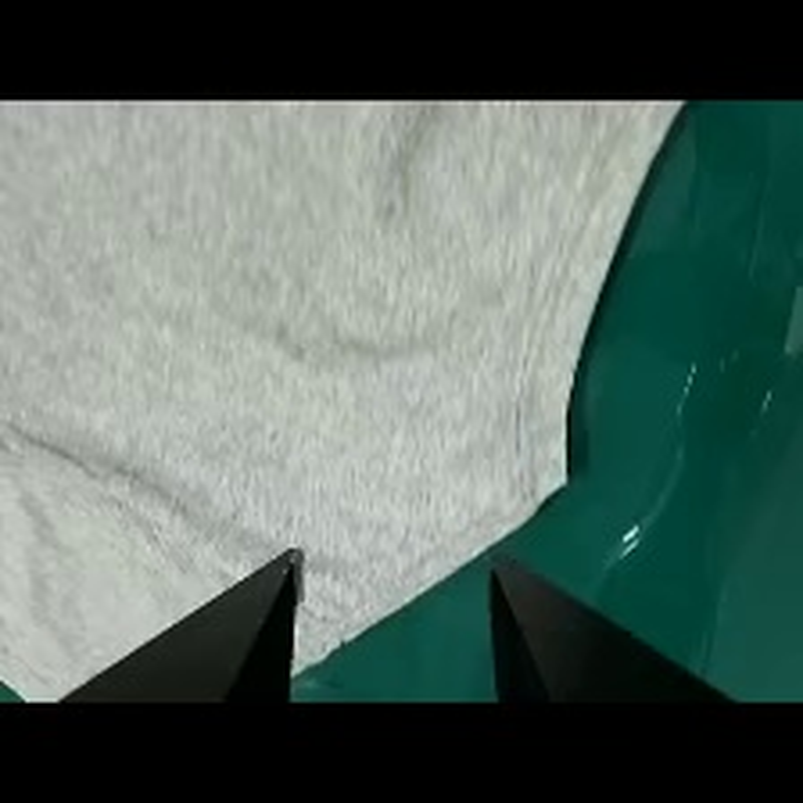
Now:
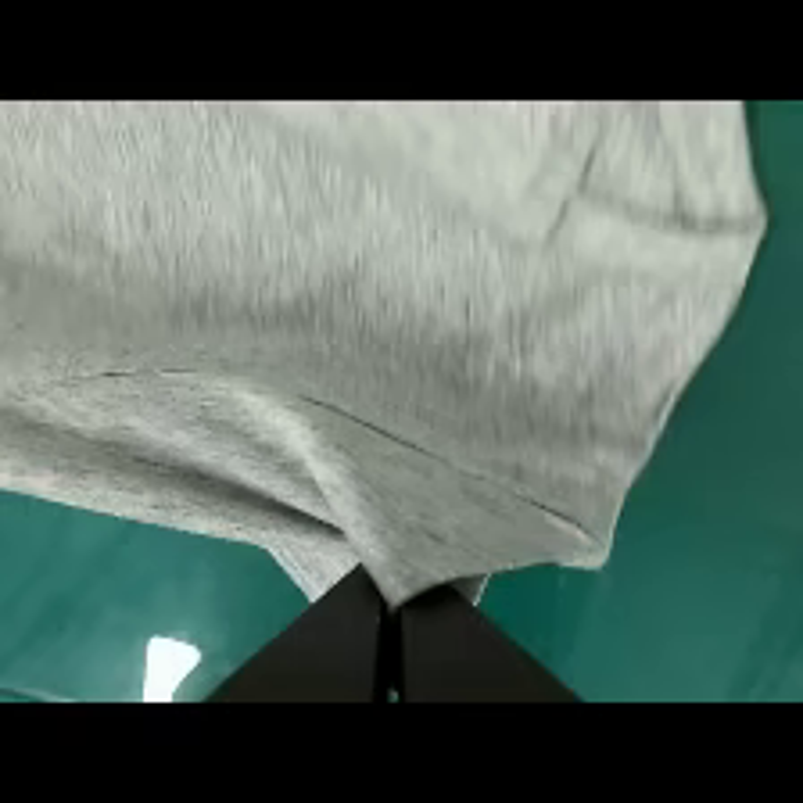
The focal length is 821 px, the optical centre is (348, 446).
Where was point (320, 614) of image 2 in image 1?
on the gripper
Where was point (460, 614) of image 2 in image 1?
on the gripper
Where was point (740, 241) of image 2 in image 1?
out of view
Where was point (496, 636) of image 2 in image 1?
on the gripper
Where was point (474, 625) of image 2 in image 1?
on the gripper
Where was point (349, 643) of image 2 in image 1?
on the gripper
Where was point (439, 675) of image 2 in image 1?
on the gripper
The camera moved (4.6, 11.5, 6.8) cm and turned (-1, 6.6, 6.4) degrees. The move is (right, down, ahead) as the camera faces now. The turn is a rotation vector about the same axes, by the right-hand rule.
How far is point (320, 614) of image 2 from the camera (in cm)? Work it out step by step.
Match in image 1: it moves with the camera, so can't triangulate
Depth ≈ 13.0 cm
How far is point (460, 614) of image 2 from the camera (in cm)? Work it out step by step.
Match in image 1: it moves with the camera, so can't triangulate
Depth ≈ 12.9 cm
